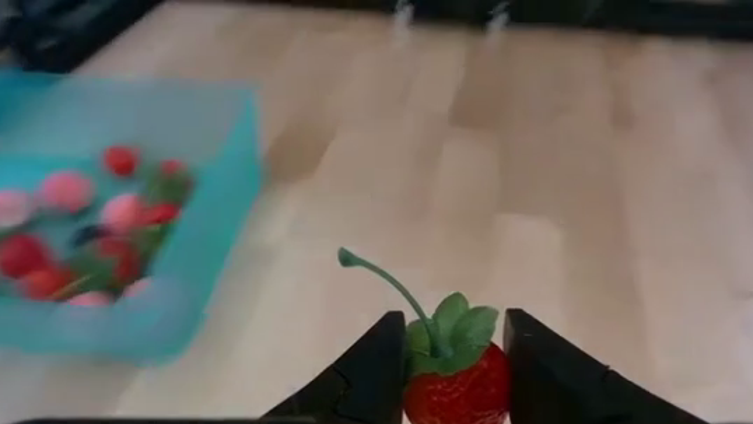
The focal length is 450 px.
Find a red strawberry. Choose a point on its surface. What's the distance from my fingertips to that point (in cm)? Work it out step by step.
Where the fingertips would meet: at (449, 335), depth ≈ 11.0 cm
Red strawberry: at (49, 279), depth ≈ 26.7 cm
Forward = object depth - fingertip depth = 26.7 - 11.0 = 15.7 cm
Right of the fingertips ≈ -22.3 cm
Down from the fingertips ≈ -0.6 cm
Straight-line distance = sqrt(forward^2 + right^2 + down^2) = sqrt(15.7^2 + (-22.3)^2 + (-0.6)^2) = 27.3 cm
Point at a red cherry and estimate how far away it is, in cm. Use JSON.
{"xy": [21, 256], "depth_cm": 27.9}
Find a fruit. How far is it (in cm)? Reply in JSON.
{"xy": [65, 189], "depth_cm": 31.9}
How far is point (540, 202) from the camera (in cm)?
33.5
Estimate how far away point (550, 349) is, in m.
0.08
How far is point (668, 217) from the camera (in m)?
0.33
